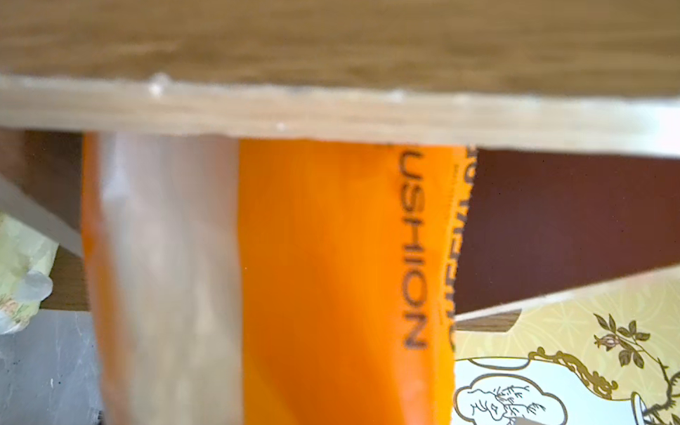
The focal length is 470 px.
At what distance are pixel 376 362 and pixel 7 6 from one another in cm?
6.3

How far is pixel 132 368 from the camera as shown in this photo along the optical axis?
67mm

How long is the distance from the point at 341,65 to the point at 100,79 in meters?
0.02

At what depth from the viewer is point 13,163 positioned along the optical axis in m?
0.07

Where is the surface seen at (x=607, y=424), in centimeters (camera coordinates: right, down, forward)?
(37.7, 28.0, 82.6)

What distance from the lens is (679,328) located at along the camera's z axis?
90.5 cm

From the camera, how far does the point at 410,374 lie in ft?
0.24

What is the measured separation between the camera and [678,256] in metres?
0.13

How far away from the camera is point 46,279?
267mm

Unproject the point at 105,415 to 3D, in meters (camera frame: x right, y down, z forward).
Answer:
(-0.035, 0.028, 0.069)

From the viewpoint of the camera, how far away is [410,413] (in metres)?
0.07

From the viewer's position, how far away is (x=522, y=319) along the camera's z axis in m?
0.86

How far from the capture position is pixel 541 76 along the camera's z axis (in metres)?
0.05

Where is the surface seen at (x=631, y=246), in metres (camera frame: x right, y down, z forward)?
(0.075, 0.007, 0.143)

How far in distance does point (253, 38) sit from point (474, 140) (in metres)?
0.03

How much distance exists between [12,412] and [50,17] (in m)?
0.48

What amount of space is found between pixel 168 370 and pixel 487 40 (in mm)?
57
